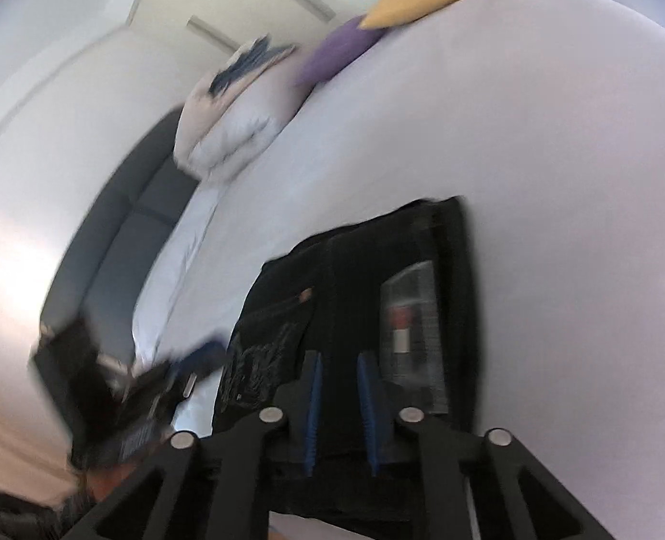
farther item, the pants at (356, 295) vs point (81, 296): point (81, 296)
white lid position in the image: White lid not found
